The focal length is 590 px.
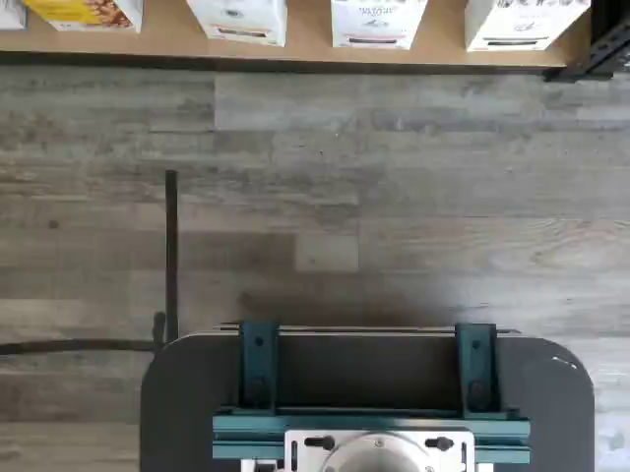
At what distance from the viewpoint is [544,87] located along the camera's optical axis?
3.231 feet

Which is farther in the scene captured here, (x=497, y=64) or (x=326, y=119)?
(x=326, y=119)

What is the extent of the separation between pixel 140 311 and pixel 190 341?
1.180 ft

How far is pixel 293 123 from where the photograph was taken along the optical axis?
0.992 meters

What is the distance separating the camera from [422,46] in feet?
3.020

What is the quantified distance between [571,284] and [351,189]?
392 millimetres

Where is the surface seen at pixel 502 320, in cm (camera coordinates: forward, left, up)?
(97.9, -29.4, -12.1)

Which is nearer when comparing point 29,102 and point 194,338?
point 194,338

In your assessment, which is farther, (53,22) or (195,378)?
(53,22)

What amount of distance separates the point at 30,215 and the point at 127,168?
0.182 meters

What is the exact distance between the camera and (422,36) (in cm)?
92.0

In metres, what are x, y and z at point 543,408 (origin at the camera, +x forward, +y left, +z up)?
(0.661, -0.244, -0.179)

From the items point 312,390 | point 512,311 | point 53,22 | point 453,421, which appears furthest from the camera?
point 512,311

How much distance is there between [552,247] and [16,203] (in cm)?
89.5

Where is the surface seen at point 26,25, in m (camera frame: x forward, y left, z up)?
(0.923, 0.461, 0.343)

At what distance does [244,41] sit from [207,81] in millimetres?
116

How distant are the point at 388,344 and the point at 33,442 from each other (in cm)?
68.8

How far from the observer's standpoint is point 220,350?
2.197 ft

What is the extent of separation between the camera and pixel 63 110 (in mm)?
1001

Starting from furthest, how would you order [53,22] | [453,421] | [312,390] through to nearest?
[53,22] > [312,390] > [453,421]

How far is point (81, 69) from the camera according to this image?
1.002 m

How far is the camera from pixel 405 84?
0.989m

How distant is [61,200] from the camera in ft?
3.283
